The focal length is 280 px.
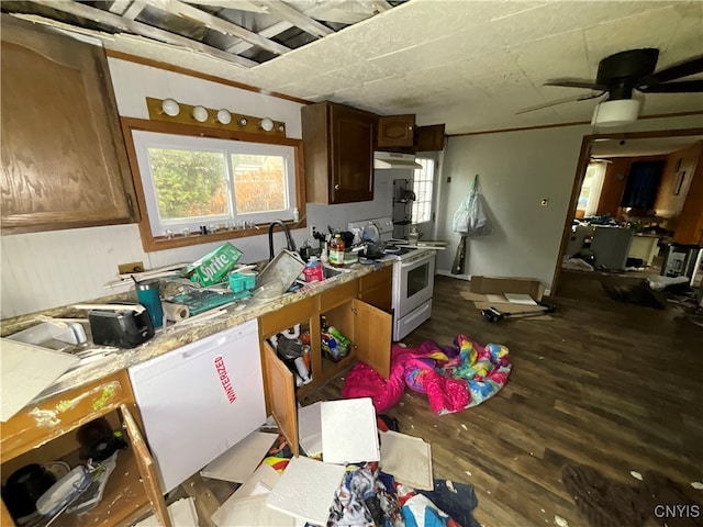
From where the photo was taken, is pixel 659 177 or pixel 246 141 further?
pixel 659 177

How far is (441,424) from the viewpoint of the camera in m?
1.84

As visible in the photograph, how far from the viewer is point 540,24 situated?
119 cm

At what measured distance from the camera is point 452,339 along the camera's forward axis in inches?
110

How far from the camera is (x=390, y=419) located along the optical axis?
1852mm

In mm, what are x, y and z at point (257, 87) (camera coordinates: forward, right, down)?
(1955, -666, -1250)

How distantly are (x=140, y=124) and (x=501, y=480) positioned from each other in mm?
2748

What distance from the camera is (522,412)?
6.33 feet

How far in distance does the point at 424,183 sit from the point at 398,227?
1.10m

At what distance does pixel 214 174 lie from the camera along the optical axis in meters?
1.90

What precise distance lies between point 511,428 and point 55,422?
7.56ft

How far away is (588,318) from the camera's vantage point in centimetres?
324

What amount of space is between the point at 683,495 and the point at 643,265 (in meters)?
5.51

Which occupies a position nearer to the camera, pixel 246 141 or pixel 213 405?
pixel 213 405

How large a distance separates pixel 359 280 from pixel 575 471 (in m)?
1.69

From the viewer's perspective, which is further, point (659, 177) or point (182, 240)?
point (659, 177)

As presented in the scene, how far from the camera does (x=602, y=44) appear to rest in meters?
1.36

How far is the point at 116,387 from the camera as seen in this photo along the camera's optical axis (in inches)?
42.9

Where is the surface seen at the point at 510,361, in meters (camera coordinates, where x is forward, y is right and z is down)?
(2.46, 1.42, 0.88)

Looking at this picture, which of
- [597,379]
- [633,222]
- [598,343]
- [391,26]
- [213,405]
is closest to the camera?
[391,26]

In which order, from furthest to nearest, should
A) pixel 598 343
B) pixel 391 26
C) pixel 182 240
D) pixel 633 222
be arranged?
pixel 633 222
pixel 598 343
pixel 182 240
pixel 391 26

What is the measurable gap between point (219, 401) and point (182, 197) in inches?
49.4

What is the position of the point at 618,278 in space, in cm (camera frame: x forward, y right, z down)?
(461, 447, 25)
